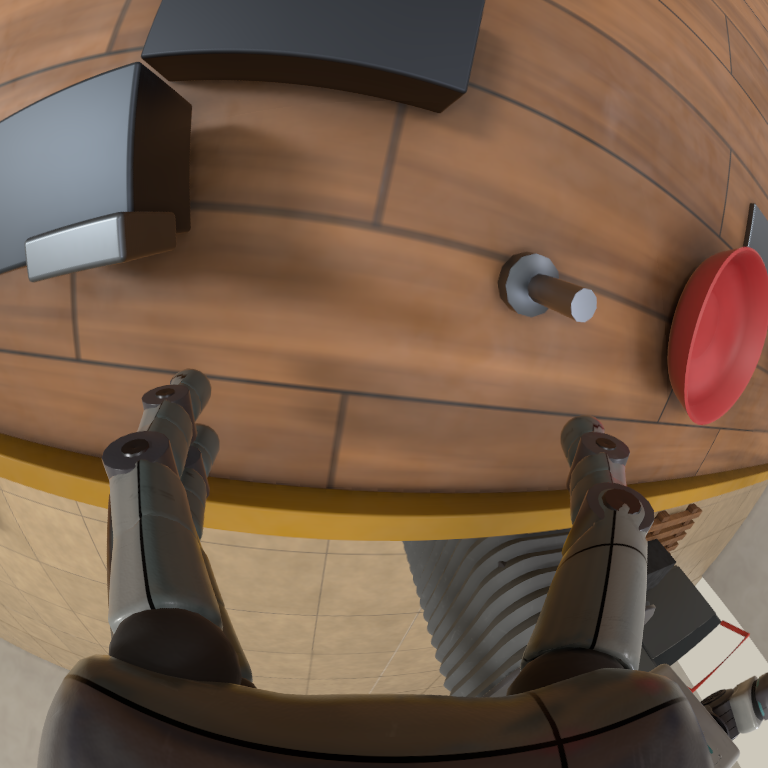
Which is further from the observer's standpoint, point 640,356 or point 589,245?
point 640,356

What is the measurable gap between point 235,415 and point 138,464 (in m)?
0.14

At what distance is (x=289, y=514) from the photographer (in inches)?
7.86

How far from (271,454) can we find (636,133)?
0.32 meters

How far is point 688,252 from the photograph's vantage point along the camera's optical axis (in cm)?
19.6

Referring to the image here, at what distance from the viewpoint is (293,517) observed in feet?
0.66

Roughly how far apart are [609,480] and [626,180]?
7.94 inches

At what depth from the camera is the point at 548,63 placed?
0.13 meters

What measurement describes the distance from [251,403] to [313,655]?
2.58m

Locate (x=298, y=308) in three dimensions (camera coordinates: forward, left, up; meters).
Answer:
(0.175, 0.043, 0.038)

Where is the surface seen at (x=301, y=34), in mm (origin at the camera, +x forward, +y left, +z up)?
(90, 32, 136)

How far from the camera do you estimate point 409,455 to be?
22.6 cm

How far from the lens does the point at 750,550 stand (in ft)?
9.18

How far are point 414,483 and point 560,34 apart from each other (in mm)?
309

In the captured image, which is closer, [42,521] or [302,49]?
[302,49]

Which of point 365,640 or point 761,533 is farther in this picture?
point 761,533

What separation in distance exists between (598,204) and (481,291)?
3.87 inches

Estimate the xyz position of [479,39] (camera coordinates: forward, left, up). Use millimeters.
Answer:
(124, -51, 183)

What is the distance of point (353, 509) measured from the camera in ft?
0.70

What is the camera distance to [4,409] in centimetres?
15.9

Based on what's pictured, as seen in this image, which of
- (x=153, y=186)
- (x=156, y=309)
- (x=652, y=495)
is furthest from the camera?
(x=652, y=495)

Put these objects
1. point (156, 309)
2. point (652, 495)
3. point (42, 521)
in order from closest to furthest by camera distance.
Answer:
point (156, 309)
point (652, 495)
point (42, 521)

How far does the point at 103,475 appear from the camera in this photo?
176 mm
